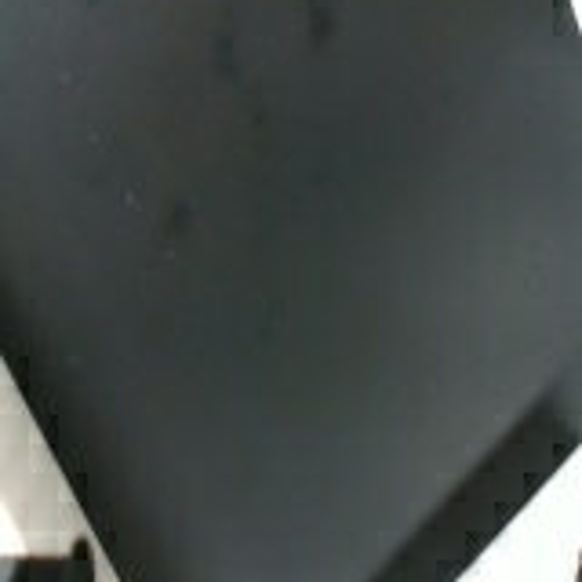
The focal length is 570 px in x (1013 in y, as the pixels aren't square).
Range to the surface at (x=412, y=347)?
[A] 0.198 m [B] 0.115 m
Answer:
A
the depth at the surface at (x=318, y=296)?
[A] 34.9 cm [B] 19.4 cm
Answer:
B
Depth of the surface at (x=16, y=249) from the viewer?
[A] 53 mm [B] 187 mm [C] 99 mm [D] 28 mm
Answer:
B
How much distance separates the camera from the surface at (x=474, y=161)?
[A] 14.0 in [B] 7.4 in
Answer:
B
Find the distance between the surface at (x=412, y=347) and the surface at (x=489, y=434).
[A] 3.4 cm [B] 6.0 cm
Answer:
A
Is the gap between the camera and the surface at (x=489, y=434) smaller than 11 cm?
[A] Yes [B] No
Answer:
B
